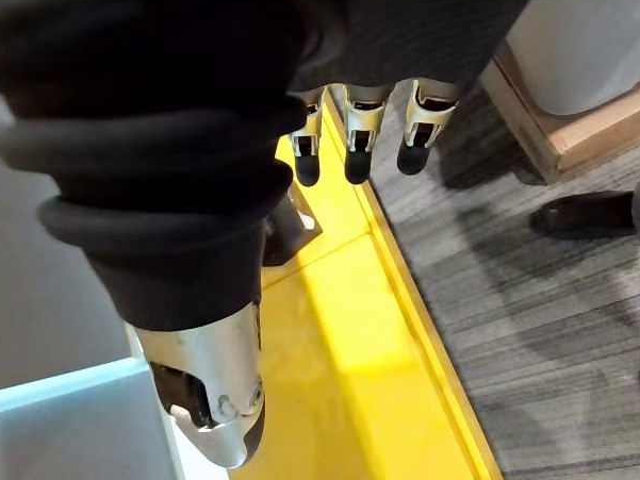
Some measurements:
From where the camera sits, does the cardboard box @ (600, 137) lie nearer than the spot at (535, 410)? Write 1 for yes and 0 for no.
1
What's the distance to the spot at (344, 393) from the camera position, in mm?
452mm.
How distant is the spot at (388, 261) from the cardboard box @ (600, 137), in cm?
27.4cm.
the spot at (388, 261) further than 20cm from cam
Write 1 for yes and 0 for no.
1
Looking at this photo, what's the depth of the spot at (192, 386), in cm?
6.4cm.
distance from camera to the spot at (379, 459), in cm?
42.1cm.
